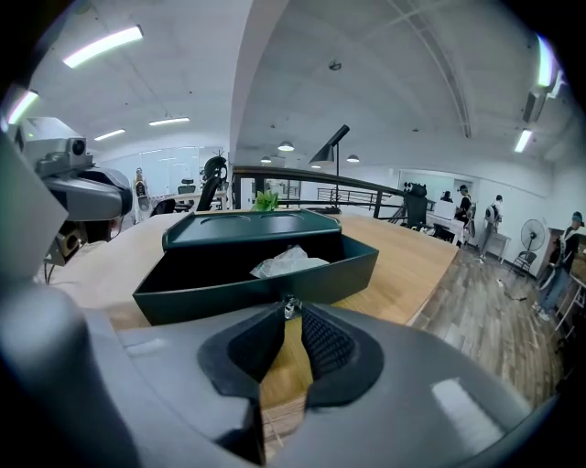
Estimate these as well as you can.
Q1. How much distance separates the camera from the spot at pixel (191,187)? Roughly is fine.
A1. Estimated at 3.24 m.

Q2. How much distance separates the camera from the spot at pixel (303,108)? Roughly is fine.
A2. Estimated at 3.22 m.

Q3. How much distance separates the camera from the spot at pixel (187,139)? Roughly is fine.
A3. Estimated at 3.44 m.

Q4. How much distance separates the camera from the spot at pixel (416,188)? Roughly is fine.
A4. Estimated at 1.55 m.

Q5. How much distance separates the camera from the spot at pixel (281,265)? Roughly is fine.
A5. Estimated at 0.16 m.

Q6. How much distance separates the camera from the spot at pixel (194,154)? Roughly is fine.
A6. Estimated at 3.98 m.

